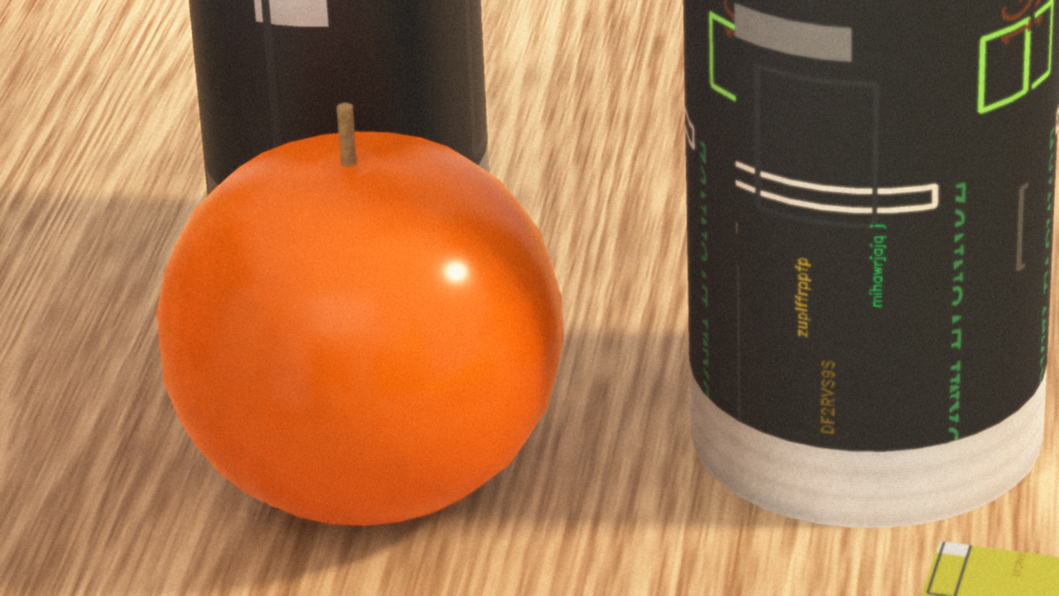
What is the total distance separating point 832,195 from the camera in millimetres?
548

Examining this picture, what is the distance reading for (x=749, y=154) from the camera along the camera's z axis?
1.812ft

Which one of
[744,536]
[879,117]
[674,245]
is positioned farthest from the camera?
[674,245]

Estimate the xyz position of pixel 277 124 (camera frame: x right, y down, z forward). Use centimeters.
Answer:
(-4.4, -3.0, 61.2)

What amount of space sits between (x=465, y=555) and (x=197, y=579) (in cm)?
4.4

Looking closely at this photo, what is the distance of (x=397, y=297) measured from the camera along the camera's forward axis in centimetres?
54.8

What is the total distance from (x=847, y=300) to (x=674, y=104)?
0.518ft

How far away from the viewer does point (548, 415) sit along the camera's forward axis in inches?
24.08

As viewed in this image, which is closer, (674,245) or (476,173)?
(476,173)

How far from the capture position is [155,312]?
0.65m

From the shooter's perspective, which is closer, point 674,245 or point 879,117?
point 879,117

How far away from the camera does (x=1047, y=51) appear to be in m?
0.55

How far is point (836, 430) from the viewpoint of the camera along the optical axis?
570 mm

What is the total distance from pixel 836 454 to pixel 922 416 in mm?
15

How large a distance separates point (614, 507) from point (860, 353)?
0.05 m

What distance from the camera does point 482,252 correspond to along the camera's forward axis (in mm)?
557

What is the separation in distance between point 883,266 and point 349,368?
0.09 m

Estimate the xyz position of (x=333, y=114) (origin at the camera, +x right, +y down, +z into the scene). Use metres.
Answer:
(-0.034, -0.032, 0.609)

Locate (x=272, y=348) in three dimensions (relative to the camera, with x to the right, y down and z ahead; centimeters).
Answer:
(-4.0, 0.8, 55.0)

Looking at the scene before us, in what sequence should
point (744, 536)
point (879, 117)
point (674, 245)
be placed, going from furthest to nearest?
point (674, 245) → point (744, 536) → point (879, 117)

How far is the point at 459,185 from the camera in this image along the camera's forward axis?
56.5 cm

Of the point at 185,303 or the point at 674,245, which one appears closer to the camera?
the point at 185,303
